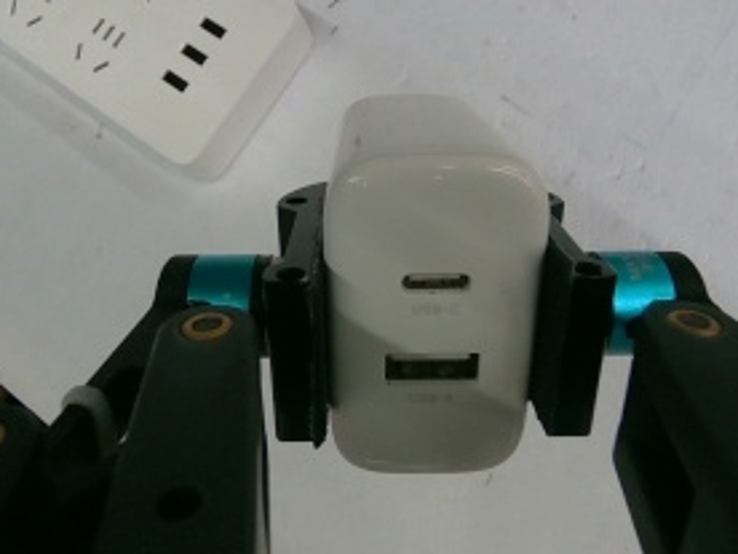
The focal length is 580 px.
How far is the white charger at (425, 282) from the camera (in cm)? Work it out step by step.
Physical size ≈ 3.1 cm
Opposite edges: (330, 282), (536, 282)
Size in pixels = 536 - 330 = 206 px
Distance from the camera = focal length * physical size / size in pixels = 580 * 3.1 / 206 = 8.7 cm
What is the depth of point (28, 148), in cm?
28.5
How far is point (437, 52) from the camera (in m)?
0.265
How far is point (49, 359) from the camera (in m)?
0.267
